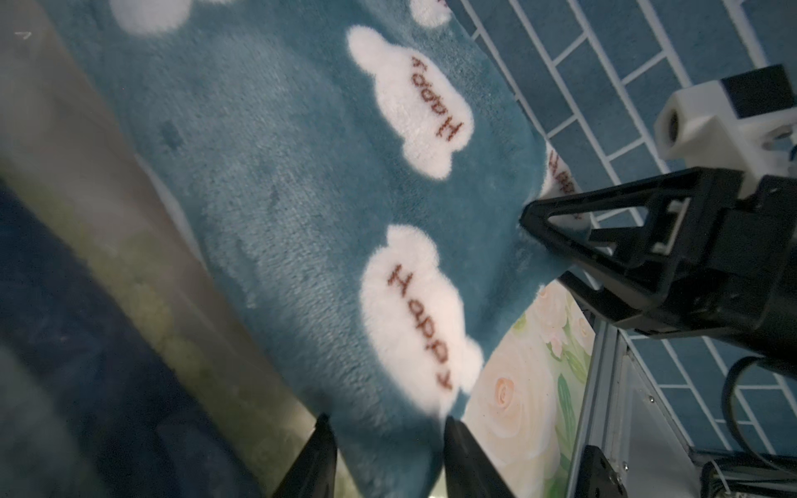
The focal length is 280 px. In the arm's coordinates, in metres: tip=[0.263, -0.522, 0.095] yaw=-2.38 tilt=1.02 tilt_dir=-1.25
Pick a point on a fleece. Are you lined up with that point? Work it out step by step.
Fleece: at (336, 142)
Spot straight below the gripper: (391, 421)
Offset right in the image ~ -0.033 m
Offset up in the image ~ 0.088 m
Image right, in the arm's axes = (cos(yaw), sin(yaw)) = (cos(-2.38), sin(-2.38)) = (-0.724, -0.690)
Image up, in the arm's axes = (-sin(yaw), cos(yaw)) = (0.690, -0.724)
Move = offset right * image right + offset up * image up = -0.033 * (-0.724, -0.690) + 0.088 * (0.690, -0.724) = (0.085, -0.041) m
Goal = tip + move = (0.263, -0.522) + (0.085, -0.041) = (0.348, -0.563) m
Distance to move = sqrt(0.085**2 + (-0.041)**2) = 0.094 m
Lined up (within 0.02 m)? 0.094 >= 0.02, so no
